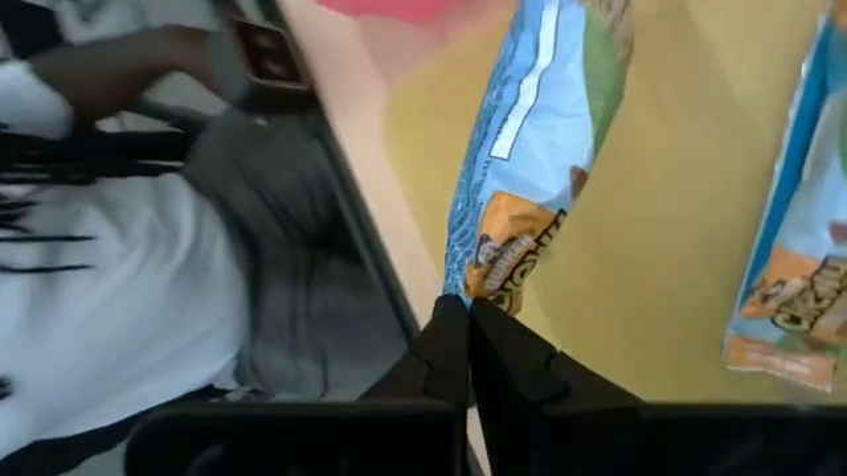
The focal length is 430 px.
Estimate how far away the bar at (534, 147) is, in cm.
11.1
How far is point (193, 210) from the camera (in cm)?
67.2
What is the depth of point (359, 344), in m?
0.624
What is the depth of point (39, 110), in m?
0.581
